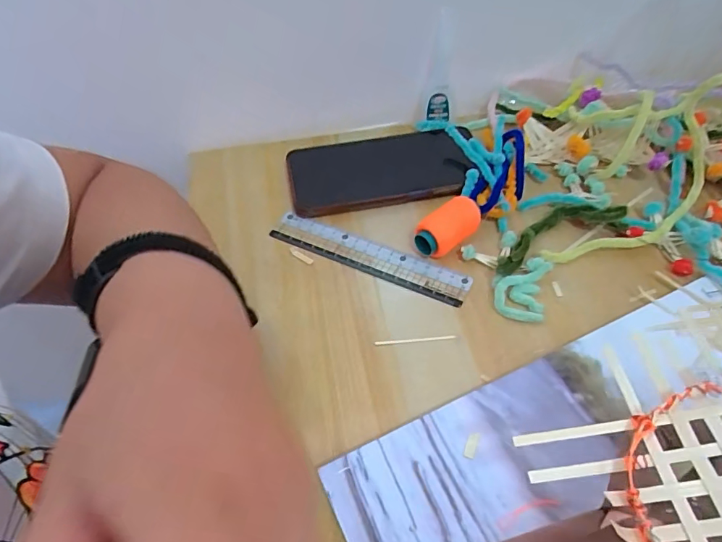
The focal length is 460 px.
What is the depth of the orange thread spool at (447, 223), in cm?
34.5
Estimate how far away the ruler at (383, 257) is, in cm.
35.1
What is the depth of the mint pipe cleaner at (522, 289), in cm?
32.8
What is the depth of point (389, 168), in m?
0.396
